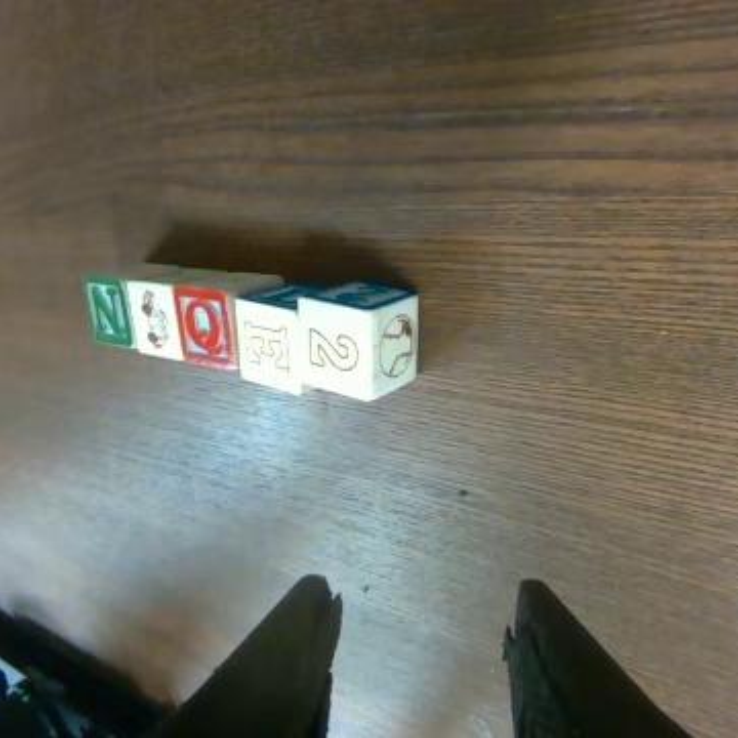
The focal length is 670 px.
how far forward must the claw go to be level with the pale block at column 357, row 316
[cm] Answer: 12.2 centimetres.
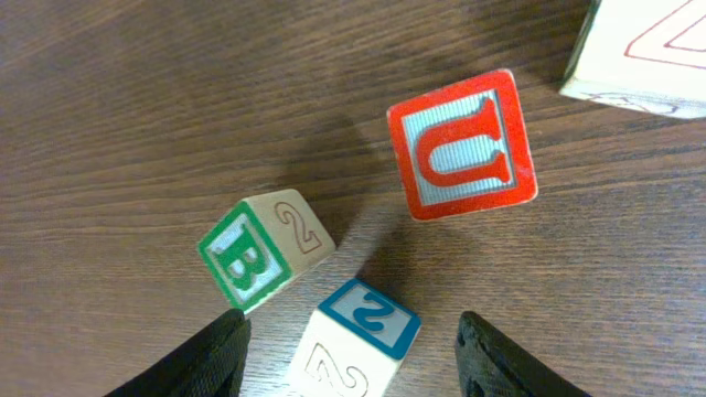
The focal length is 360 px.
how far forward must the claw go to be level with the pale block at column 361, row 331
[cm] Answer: 0.9 centimetres.
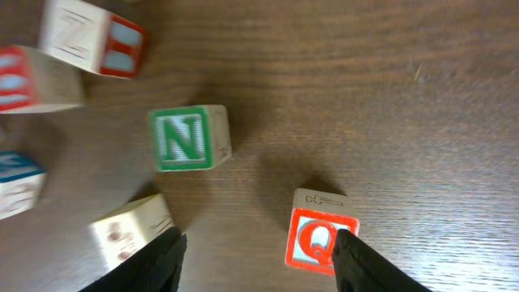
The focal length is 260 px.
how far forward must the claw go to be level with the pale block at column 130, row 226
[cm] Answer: 3.5 centimetres.
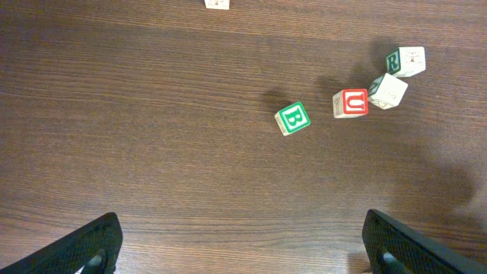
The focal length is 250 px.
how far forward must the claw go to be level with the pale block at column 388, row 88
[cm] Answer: 22.2 centimetres.
